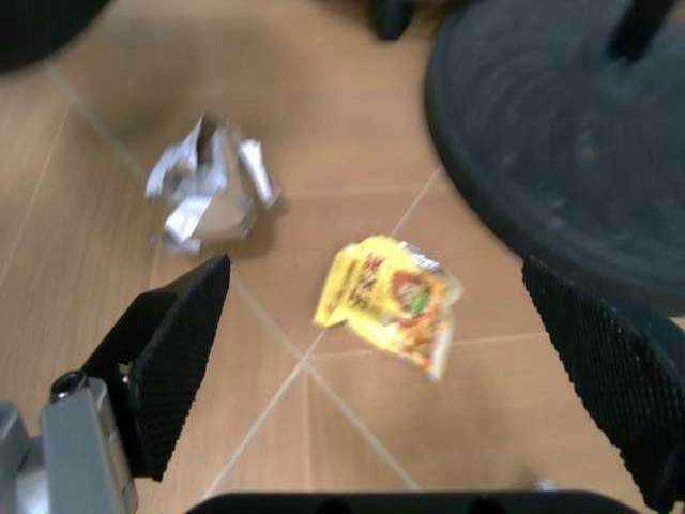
Query: Find the depth of the yellow wrapper at <391, 301>. Measure in inches. Answer in JSON.
Result: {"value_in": 13.4}
Query: Find the depth of the crumpled paper ball at <208, 193>. Measure in inches. Answer in JSON.
Result: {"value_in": 11.9}
Query: Find the depth of point <293, 464>. Measure in inches. Answer in JSON.
Result: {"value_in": 11.3}
Query: Find the depth of point <642, 72>. Measure in inches. Answer in JSON.
Result: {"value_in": 16.1}
Query: Find the depth of point <149, 226>. Measure in inches. Answer in JSON.
Result: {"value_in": 14.7}
Query: Find the depth of point <605, 163>. Measure in inches. Answer in JSON.
Result: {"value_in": 14.3}
